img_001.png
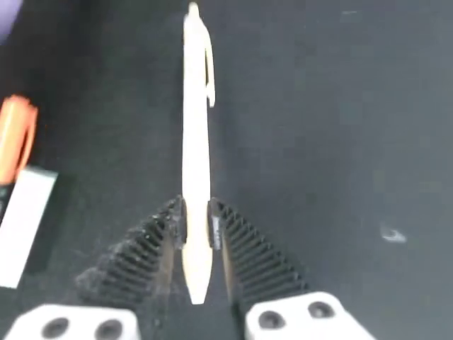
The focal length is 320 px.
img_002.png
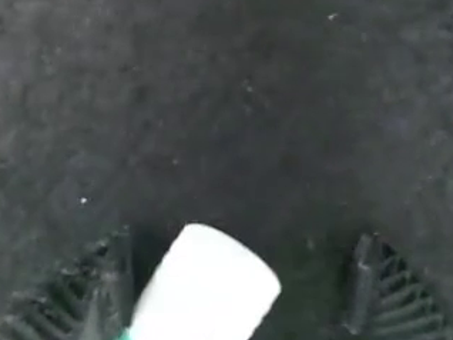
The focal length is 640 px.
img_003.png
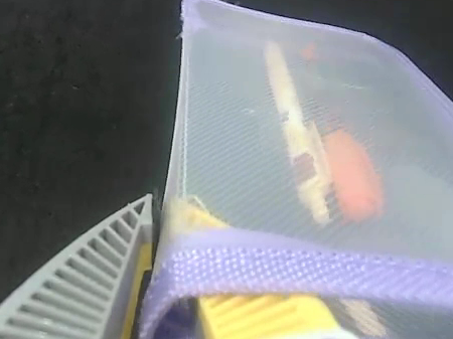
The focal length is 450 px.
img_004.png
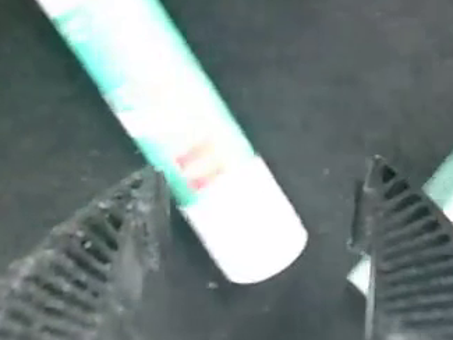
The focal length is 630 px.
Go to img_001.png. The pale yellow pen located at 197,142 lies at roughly 15.1 centimeters from the camera.
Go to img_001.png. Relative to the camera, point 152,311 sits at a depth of 8.3 centimeters.
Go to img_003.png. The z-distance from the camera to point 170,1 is 31.7 centimeters.
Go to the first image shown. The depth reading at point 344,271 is 25.4 centimeters.
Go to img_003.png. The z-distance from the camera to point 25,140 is 27.9 centimeters.
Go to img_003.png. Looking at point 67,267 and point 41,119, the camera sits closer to point 67,267.
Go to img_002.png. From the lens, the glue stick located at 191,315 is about 12.2 centimeters away.
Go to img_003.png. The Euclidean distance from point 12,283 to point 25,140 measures 8.5 centimeters.
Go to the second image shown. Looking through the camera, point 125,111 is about 12.0 centimeters away.
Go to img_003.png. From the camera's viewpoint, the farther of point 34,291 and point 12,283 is point 12,283.
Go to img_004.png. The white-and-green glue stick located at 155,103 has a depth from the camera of 13.2 centimeters.
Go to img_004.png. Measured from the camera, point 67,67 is 13.8 centimeters away.
